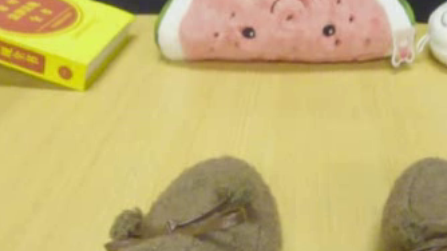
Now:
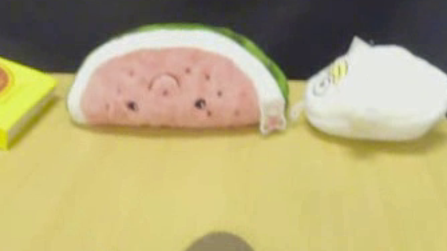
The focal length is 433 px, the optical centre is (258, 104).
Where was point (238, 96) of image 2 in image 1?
[371, 23]
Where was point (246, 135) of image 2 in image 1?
[374, 69]
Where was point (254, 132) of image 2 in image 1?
[384, 66]
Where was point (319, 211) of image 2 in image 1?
out of view
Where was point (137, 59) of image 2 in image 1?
out of view
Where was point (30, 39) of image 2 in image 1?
out of view
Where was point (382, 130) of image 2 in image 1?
out of view
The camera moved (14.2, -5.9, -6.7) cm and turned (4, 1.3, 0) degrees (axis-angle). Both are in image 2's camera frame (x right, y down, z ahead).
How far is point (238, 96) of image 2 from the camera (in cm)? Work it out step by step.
Same point in image 1: (371, 23)
Lens distortion: too large to triangulate
Depth by eye: about 56.0 cm
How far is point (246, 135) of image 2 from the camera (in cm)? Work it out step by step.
Same point in image 1: (374, 69)
Lens distortion: too large to triangulate
Depth by eye: about 57.1 cm
